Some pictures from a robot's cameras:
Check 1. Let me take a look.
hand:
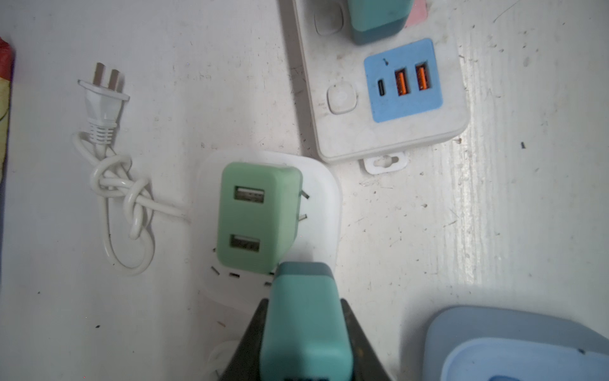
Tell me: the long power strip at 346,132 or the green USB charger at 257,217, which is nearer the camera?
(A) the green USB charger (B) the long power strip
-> A
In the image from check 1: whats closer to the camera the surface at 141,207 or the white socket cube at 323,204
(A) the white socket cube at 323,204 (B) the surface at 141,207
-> A
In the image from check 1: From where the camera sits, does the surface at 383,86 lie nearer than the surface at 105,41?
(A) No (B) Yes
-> B
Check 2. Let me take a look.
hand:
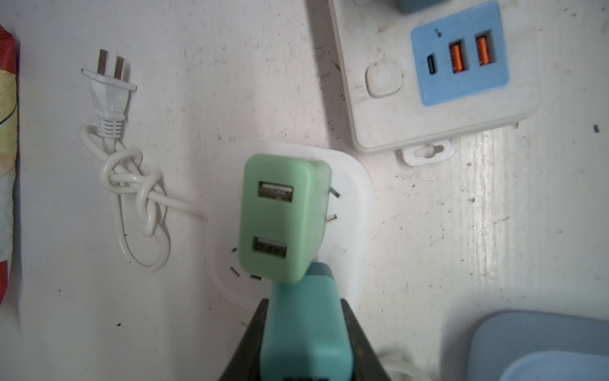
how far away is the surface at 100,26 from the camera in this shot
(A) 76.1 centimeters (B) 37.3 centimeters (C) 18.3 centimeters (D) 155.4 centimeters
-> C
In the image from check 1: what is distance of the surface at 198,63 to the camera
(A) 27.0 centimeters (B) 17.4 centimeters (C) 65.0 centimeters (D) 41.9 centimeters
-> B
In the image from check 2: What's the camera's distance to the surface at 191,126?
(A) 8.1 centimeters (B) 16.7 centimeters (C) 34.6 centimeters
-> B
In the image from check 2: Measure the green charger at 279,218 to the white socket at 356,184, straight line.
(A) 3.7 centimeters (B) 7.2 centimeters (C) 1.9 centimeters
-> B
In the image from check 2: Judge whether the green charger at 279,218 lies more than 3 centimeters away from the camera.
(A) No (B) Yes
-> B
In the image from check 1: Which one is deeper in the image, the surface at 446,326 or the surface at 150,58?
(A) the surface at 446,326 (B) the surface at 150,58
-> B
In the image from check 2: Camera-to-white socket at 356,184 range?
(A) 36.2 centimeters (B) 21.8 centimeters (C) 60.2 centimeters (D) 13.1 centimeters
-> D
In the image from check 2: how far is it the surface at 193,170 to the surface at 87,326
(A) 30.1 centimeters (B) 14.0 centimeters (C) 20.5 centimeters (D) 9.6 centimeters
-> C
